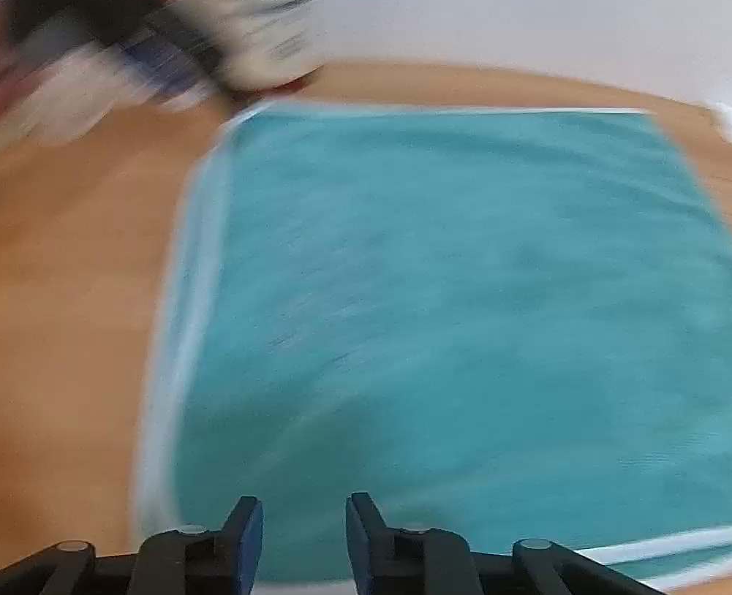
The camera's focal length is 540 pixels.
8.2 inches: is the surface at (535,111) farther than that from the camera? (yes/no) yes
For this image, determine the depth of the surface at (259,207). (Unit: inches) 12.8
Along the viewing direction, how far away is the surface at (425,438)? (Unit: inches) 8.9
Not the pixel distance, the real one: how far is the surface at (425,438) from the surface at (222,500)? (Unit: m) 0.089
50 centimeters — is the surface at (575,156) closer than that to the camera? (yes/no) yes
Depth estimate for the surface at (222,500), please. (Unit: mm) 207
